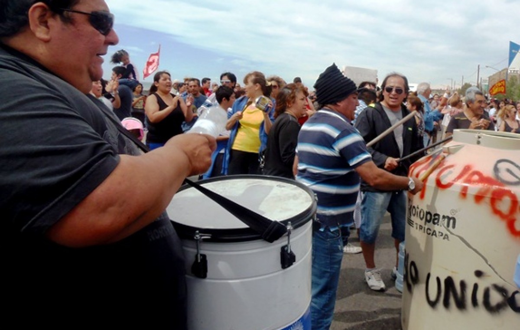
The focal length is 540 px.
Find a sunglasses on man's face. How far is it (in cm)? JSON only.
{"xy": [98, 20], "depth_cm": 165.7}
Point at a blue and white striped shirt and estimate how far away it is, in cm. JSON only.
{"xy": [331, 164], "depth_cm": 297.4}
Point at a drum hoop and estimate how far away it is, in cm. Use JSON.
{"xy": [245, 231], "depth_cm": 180.1}
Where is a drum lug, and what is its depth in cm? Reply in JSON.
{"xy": [200, 257], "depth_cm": 183.4}
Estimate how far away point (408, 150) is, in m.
4.263
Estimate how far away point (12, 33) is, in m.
1.555
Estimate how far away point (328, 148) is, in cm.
295.3
